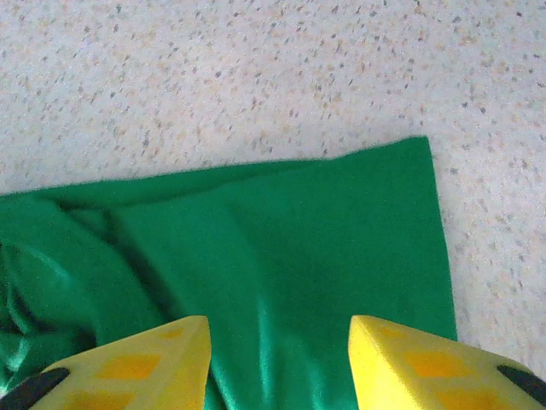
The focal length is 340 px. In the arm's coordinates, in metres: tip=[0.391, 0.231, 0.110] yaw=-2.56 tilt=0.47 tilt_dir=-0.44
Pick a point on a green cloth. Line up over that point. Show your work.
Green cloth: at (275, 249)
Spot straight below the gripper: (314, 274)
Gap right in the image: about -0.018 m
Gap up in the image: about 0.011 m
Image right, in the arm's axes = (cos(yaw), sin(yaw)) = (cos(-2.56), sin(-2.56)) = (-0.836, -0.549)
Image up, in the arm's axes = (-sin(yaw), cos(yaw)) = (0.549, -0.836)
Move = gap right * image right + gap up * image up = -0.018 * (-0.836, -0.549) + 0.011 * (0.549, -0.836) = (0.021, 0.001) m
Goal = tip + move = (0.391, 0.231) + (0.021, 0.001) = (0.412, 0.232) m
Distance to move = sqrt(0.021^2 + 0.001^2) = 0.021 m
Lined up to begin with (within 0.02 m)? 0.021 >= 0.02, so no
